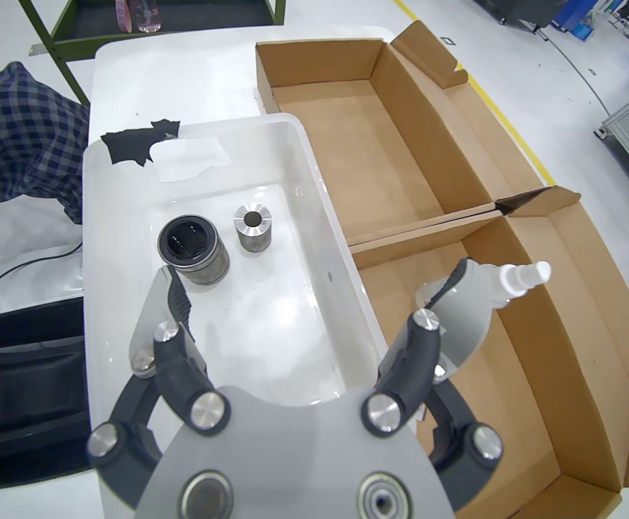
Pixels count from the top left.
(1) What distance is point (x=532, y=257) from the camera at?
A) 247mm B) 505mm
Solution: A)
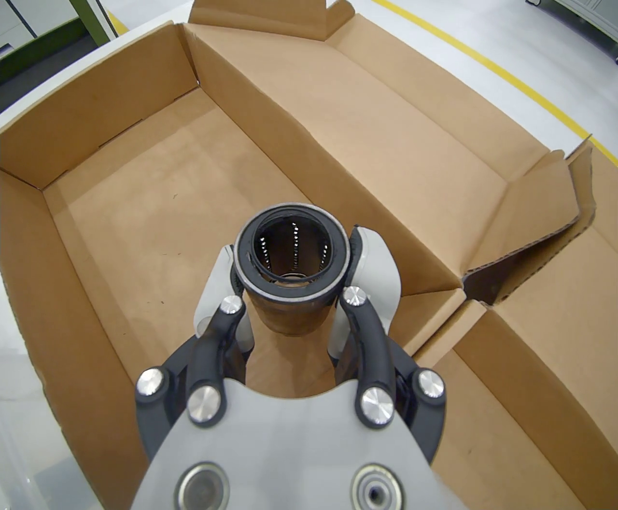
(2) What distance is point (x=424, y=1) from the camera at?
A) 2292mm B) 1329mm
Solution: B)
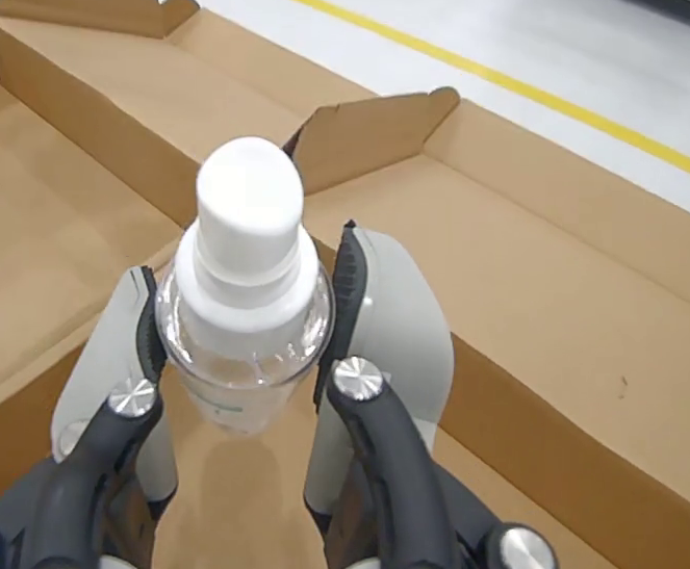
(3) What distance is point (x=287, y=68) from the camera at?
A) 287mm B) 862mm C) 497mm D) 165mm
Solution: C)
